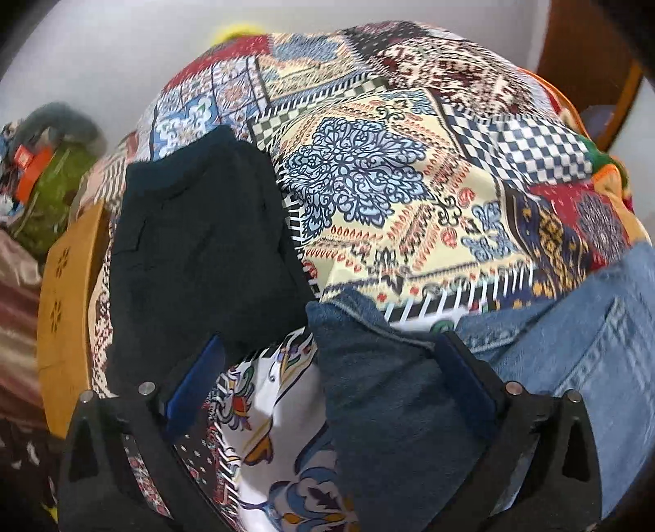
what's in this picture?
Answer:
Two black grippers with blue pads reach over a colorful patterned cloth with a folded black garment and blue denim lying on it, and there's a yellowish box-like object and some clutter at the left.
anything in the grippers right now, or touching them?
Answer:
Right one seems to be touching blue denim
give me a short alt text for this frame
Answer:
Two grippers over clothes on patterned fabric
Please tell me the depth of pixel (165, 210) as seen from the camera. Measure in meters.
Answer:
0.241 metres.
